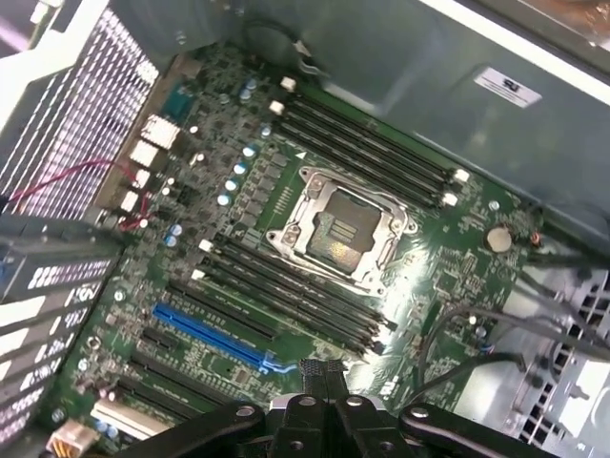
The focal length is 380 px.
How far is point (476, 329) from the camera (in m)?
0.29
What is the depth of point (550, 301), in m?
0.32
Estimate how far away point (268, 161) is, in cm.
29.1
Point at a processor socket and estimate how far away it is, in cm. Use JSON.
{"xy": [341, 233], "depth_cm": 29.1}
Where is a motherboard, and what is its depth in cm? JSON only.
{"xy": [308, 233], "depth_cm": 28.5}
